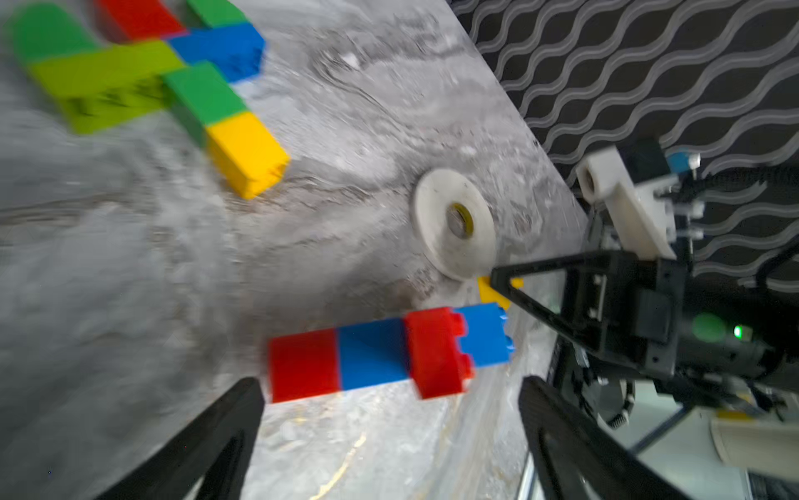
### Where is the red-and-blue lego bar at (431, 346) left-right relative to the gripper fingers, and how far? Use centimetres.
Something like 1.5 cm right.

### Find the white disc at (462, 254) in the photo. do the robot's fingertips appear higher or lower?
In the photo, the robot's fingertips appear lower than the white disc at (462, 254).

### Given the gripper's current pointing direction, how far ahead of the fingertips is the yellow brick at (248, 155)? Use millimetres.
Estimated 120 mm.

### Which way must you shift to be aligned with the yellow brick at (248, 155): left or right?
Left, no doubt.

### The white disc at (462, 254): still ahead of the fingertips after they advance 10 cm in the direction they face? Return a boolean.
true

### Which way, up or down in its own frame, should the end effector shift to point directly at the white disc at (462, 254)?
It's down.

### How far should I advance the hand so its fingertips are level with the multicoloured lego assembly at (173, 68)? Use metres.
About 0.133 m.

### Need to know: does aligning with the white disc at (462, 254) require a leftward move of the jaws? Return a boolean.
false

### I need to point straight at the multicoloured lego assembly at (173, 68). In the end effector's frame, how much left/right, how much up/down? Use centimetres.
Go 13.4 cm left and 9.7 cm up.

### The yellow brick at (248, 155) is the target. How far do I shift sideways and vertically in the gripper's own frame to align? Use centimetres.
Shift 9.3 cm left and 5.1 cm up.

